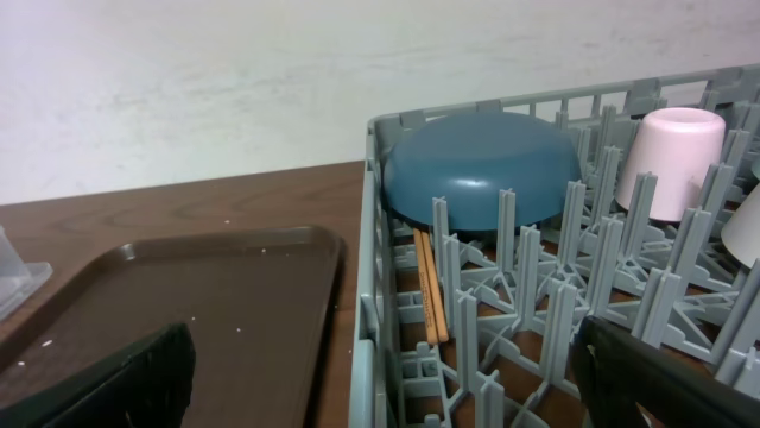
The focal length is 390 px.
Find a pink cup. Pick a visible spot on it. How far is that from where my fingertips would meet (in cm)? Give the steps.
Where the fingertips would meet: at (375, 353), depth ≈ 9.5 cm
Pink cup: at (677, 148), depth ≈ 31.6 cm
Ahead = object depth - fingertip depth = 31.6 - 9.5 = 22.1 cm
Right of the fingertips ≈ 25.0 cm
Down from the fingertips ≈ -8.8 cm
Total distance = √(ahead² + right² + down²) = √(22.1² + 25.0² + (-8.8)²) = 34.5 cm
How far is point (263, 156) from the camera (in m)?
0.620
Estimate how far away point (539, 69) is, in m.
0.546
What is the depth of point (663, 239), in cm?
33.4
